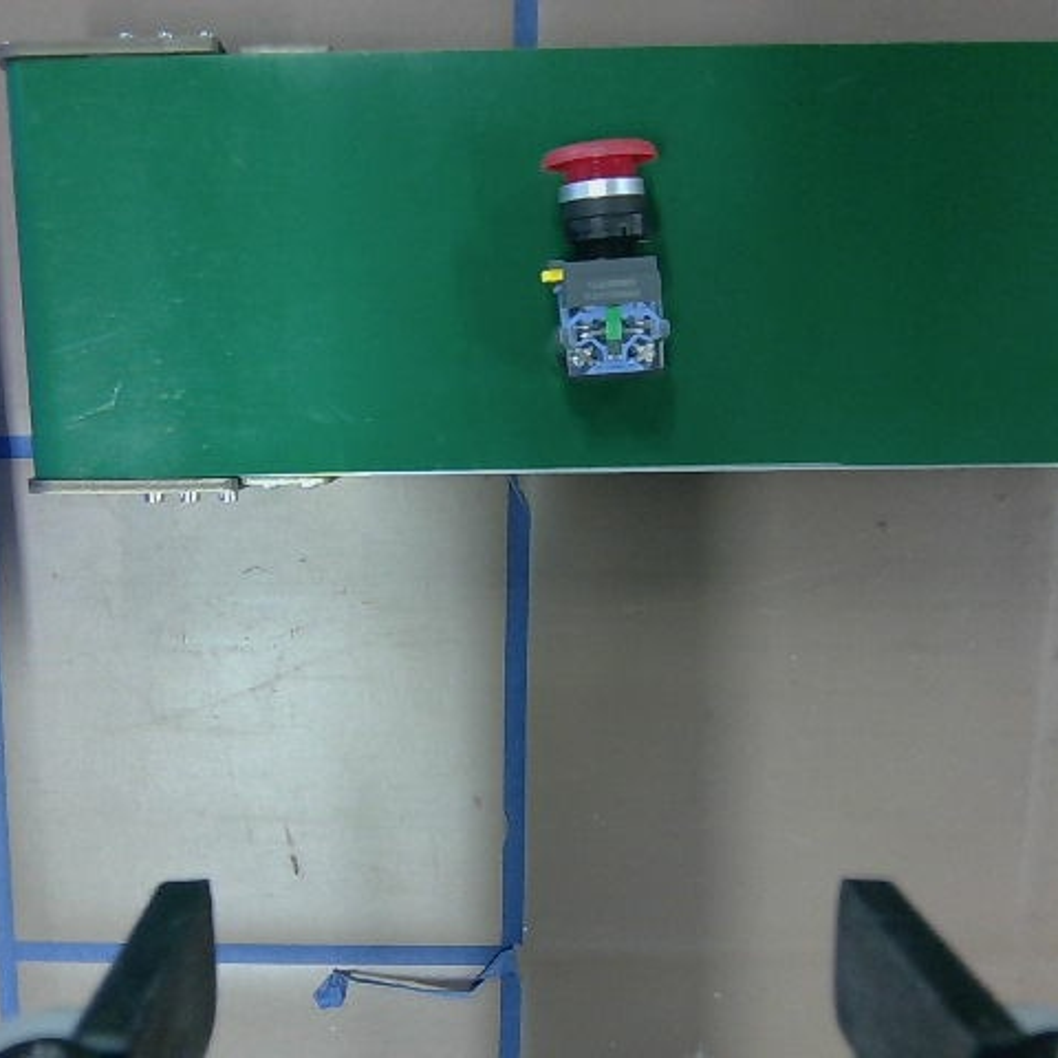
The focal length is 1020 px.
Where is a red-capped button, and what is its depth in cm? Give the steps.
Pixel: (589, 159)
Edge pixels: (543, 165), (656, 152)
Span in pixels = √((656 − 543)² + (165 − 152)²) = 114 px
True span ≈ 4.0 cm
Distance from the camera = focal length × true span ÷ span in pixels = 1020 × 4.0 ÷ 114 = 35.8 cm
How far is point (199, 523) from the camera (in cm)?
45.7
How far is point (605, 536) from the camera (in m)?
0.456
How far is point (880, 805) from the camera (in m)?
0.473
